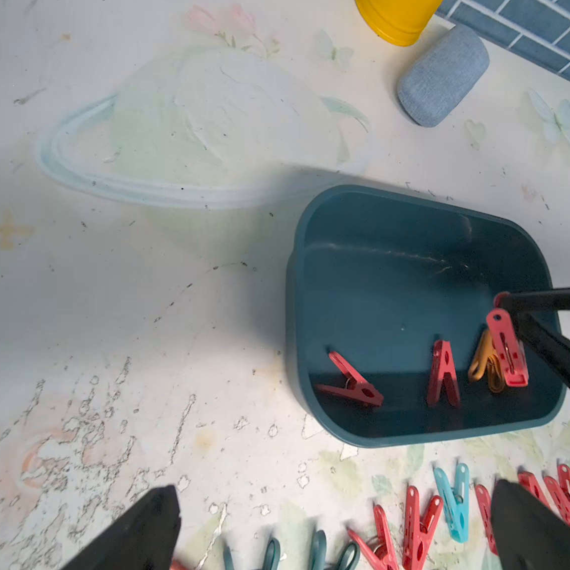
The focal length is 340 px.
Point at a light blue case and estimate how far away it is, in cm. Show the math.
Position in the image: (435, 84)
Endpoints: (423, 55), (464, 96)
Apparent size = sqrt((464 - 423)^2 + (96 - 55)^2) = 58 px
Actual size: about 6.0 cm
Distance = focal length * actual size / apparent size = 340 * 6.0 / 58 = 35.2 cm
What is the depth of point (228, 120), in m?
0.282
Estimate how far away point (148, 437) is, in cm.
21.4
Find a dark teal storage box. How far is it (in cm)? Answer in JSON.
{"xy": [402, 267], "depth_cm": 31.9}
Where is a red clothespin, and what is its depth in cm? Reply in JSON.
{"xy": [419, 529], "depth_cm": 26.5}
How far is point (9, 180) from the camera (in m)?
0.212
